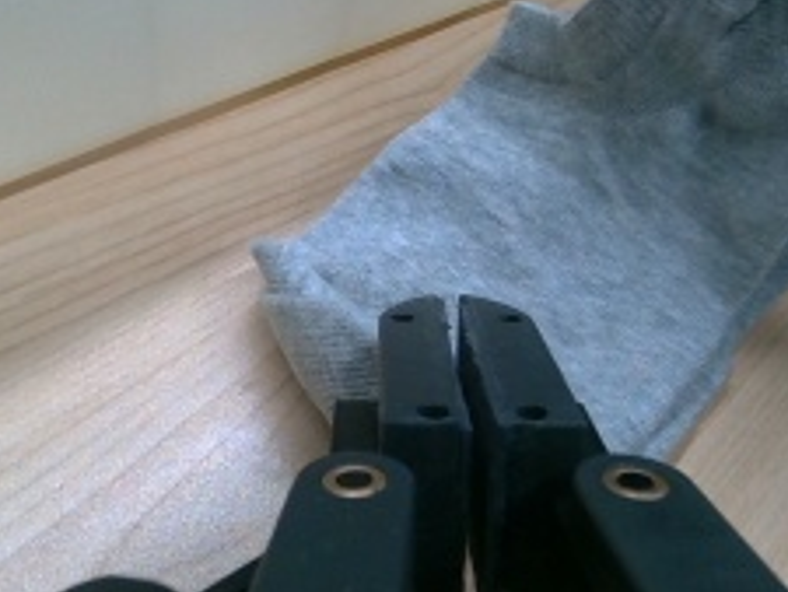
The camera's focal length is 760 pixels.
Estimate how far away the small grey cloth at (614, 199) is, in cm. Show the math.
True span ≈ 8.1 cm
Opposite edges: (486, 60), (741, 338)
Span in the image = sqrt((741 - 486)^2 + (338 - 60)^2) = 377 px
Distance = focal length * true span / span in the image = 760 * 8.1 / 377 = 16.3 cm
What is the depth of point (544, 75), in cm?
16.2
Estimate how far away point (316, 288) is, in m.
0.13
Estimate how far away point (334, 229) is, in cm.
15.0
